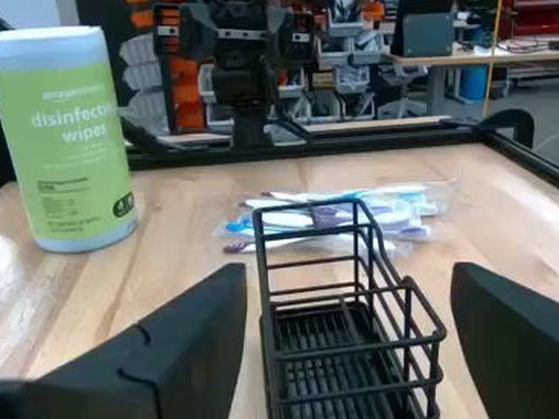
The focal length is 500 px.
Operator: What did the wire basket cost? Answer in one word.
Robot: Unknown
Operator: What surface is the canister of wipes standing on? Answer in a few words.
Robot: A light wooden tabletop
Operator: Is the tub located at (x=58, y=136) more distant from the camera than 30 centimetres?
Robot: yes
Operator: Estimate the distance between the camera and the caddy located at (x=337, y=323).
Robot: about 37.4 centimetres
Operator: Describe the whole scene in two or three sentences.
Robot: A black wire basket stands on a light wooden table between two dark gripper fingers, with several toothbrushes in clear plastic packaging behind it. A green and white canister of disinfecting wipes is on the left. In the background there is a cluttered workspace with shelves, bins and another desk.
